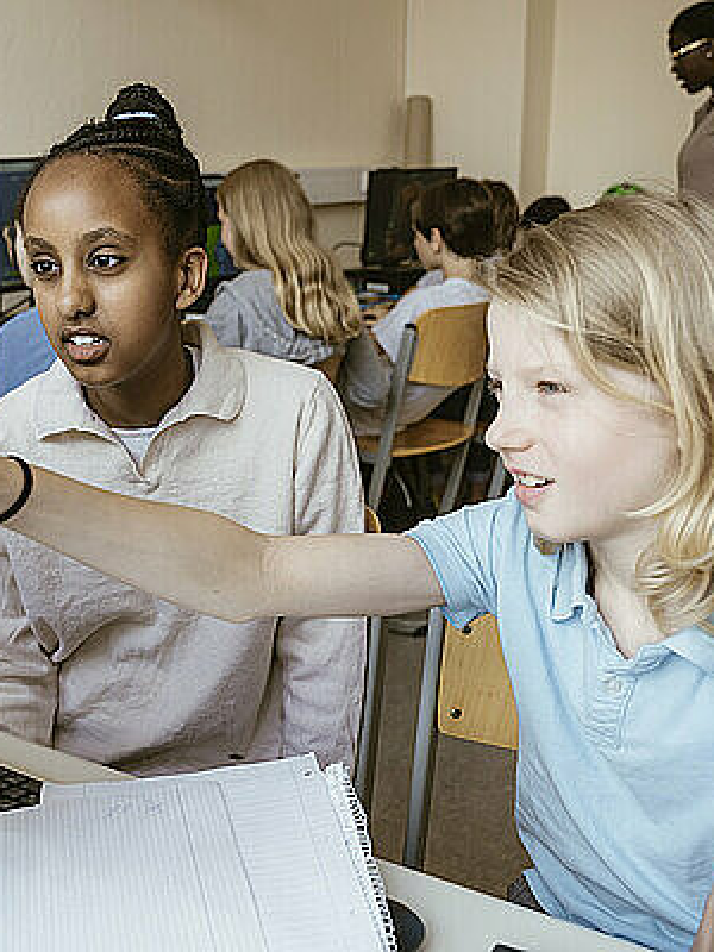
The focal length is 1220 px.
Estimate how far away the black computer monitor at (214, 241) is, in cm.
347.1
